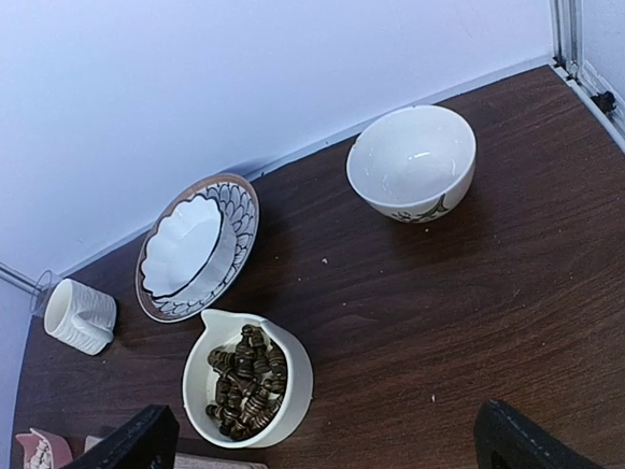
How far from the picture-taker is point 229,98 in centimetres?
42.2

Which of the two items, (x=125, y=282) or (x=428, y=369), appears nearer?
(x=428, y=369)

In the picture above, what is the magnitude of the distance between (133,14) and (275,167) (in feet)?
0.904

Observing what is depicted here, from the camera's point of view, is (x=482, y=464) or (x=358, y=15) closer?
(x=482, y=464)

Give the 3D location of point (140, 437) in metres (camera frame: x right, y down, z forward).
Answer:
(-0.042, 0.049, 0.072)

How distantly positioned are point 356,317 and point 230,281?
0.439ft

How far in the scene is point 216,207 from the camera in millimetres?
420

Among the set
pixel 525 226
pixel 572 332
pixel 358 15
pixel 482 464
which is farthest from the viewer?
pixel 358 15

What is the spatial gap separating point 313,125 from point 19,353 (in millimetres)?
852

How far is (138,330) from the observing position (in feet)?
1.504

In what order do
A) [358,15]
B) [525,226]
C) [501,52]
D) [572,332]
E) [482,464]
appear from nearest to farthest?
[482,464] → [572,332] → [525,226] → [358,15] → [501,52]

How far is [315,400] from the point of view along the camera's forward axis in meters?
0.298

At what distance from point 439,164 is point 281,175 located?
0.214 metres

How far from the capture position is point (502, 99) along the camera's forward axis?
0.362m

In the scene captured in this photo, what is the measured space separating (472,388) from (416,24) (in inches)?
14.59

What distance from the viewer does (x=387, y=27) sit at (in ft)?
1.169

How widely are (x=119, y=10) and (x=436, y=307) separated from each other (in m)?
0.441

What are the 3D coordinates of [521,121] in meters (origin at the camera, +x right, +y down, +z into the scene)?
(0.224, -0.123, 0.336)

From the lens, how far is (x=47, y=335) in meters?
0.602

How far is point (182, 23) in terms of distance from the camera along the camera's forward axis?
336 mm

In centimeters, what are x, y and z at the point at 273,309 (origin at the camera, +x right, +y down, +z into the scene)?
(-4.0, 7.7, 37.0)

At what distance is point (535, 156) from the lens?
12.19 inches

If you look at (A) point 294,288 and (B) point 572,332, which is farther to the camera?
(A) point 294,288
